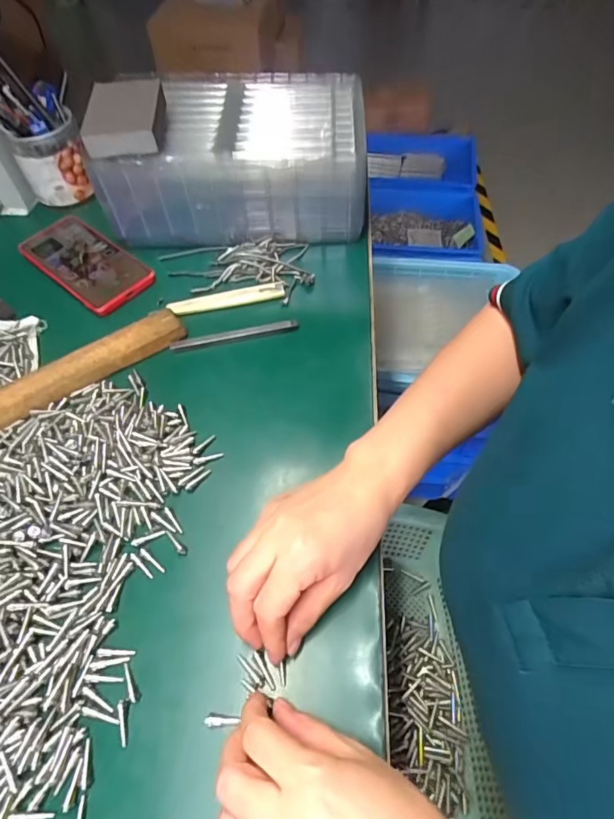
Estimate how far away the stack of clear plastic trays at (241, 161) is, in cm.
54.8
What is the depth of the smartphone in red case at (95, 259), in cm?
53.3
